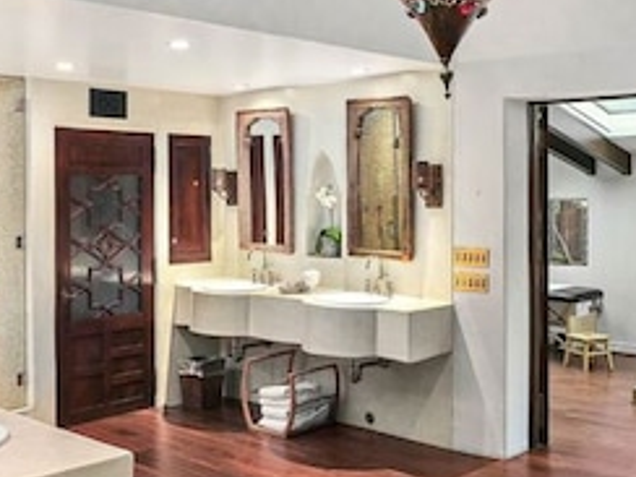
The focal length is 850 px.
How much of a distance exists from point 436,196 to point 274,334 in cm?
138

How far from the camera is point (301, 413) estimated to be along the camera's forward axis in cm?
569

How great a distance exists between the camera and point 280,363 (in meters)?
6.38

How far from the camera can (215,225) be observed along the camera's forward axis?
6.74 m

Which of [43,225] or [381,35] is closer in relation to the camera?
[381,35]

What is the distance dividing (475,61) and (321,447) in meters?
2.55

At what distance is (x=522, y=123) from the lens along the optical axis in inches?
197

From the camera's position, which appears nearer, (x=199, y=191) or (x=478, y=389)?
(x=478, y=389)

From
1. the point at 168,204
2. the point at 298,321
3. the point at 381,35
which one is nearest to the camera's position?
the point at 381,35

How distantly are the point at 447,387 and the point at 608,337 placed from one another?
3353 mm

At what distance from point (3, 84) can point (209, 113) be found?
153 centimetres

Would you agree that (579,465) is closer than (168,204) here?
Yes

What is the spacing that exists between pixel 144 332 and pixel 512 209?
2883 mm

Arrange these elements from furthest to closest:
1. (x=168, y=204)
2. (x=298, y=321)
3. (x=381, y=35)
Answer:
(x=168, y=204) > (x=298, y=321) > (x=381, y=35)

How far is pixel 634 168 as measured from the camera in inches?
323

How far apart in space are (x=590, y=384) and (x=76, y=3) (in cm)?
537

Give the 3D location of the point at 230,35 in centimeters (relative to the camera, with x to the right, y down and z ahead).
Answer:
(-40, -96, 403)

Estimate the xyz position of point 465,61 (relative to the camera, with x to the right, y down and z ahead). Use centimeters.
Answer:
(89, -107, 501)

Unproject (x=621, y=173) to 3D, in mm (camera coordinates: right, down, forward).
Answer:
(3050, -653, 8257)

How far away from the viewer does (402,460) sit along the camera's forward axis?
511 cm

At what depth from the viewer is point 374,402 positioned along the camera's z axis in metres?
5.72

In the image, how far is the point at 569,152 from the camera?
27.0 ft

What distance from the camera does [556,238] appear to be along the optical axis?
892 centimetres
